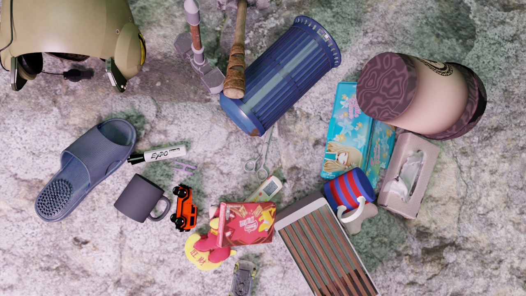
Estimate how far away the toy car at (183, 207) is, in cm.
79.8
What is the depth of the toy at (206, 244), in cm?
79.7
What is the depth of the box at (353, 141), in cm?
85.1
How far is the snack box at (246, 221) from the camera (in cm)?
79.0
